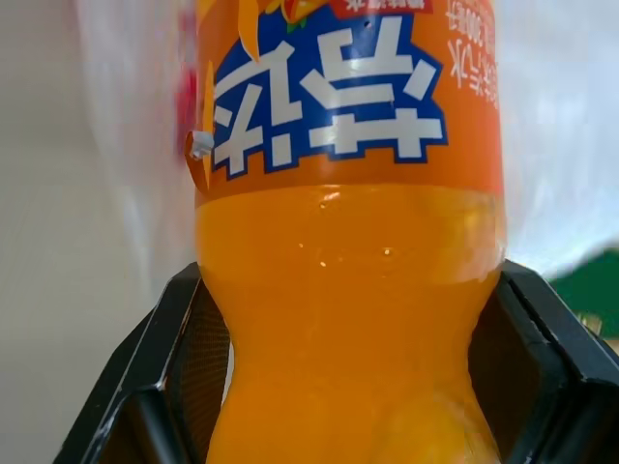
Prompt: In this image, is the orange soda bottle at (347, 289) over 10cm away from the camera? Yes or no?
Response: no

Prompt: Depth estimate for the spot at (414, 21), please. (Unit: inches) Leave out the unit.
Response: 2.4

